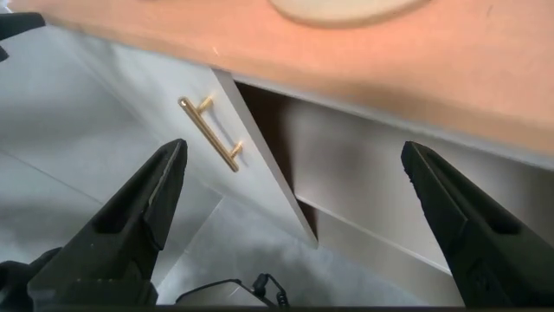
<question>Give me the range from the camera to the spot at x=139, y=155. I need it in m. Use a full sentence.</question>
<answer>Looking through the camera, the spot at x=139, y=155 is about 0.775 m away.</answer>
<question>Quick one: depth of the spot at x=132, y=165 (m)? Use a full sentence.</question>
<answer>The estimated depth of the spot at x=132, y=165 from the camera is 0.771 m.</answer>
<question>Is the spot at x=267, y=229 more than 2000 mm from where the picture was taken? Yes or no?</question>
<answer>no</answer>
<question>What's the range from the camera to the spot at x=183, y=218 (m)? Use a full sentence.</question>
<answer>The range from the camera to the spot at x=183, y=218 is 1.001 m.</answer>
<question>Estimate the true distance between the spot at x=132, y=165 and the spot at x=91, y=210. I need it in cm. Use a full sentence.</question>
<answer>The spot at x=132, y=165 and the spot at x=91, y=210 are 15.1 cm apart.</answer>
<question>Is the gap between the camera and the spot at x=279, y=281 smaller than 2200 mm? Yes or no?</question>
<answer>yes</answer>
